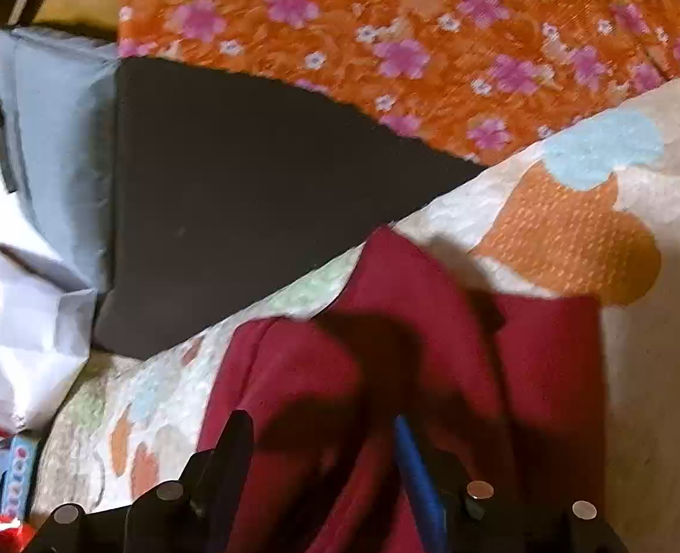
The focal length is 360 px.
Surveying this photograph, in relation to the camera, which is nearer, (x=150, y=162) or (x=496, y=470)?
(x=496, y=470)

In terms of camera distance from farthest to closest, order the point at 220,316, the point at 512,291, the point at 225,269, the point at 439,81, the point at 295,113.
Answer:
the point at 220,316
the point at 225,269
the point at 295,113
the point at 439,81
the point at 512,291

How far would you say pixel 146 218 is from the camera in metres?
0.327

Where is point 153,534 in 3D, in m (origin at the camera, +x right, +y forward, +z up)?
(-0.037, 0.052, -0.050)

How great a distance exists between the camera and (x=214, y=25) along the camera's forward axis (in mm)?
182

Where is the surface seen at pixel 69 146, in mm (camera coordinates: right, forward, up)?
(-256, 265, 138)

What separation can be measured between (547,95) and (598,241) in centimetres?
11.8

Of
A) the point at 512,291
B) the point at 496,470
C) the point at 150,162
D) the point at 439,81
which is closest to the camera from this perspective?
the point at 496,470

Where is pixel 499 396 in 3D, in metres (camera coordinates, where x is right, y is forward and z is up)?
(0.062, 0.125, -0.044)

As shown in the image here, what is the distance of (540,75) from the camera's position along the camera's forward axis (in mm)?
192

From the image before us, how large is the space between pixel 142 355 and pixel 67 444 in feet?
0.856

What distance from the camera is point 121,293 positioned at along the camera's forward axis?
1.419 ft

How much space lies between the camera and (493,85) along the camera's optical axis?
20.6cm

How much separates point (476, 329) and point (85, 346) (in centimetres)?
65.4

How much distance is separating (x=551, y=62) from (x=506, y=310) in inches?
6.91

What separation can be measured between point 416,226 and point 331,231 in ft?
0.251

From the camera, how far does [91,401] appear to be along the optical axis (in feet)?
1.796

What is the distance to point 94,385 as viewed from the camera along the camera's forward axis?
1.846 feet

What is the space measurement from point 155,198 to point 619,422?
37.2 centimetres

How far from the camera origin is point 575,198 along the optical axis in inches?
6.95

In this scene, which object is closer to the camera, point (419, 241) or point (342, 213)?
point (419, 241)

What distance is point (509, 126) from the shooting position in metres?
0.227

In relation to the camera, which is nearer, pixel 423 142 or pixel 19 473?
pixel 423 142
